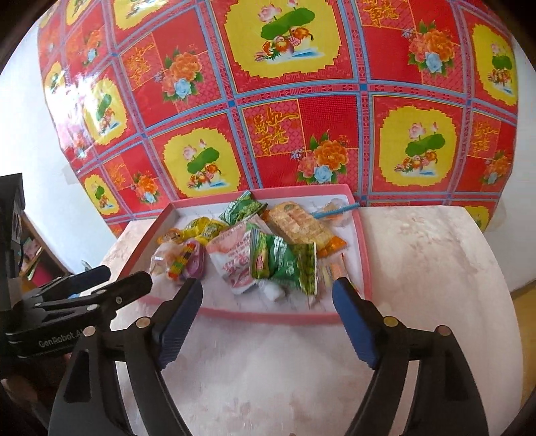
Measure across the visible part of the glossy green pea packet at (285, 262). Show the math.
True size ≈ 5.9 cm
Opposite edges: (250, 253), (315, 270)
Apparent size = √((315 - 250)² + (270 - 253)²) = 67 px
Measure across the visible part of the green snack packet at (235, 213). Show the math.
True size ≈ 4.8 cm
Opposite edges: (225, 222), (254, 200)
Apparent size = √((254 - 225)² + (222 - 200)²) = 36 px
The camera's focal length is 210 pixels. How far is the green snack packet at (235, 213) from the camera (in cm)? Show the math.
Distance from the camera = focal length × true size / apparent size = 210 × 4.8 / 36 = 28.0 cm
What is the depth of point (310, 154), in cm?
23.3
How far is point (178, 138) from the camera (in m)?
0.243
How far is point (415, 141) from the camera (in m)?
0.185
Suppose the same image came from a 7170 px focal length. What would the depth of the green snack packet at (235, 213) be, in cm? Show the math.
Distance from the camera = focal length × true size / apparent size = 7170 × 4.8 / 36 = 956.0 cm
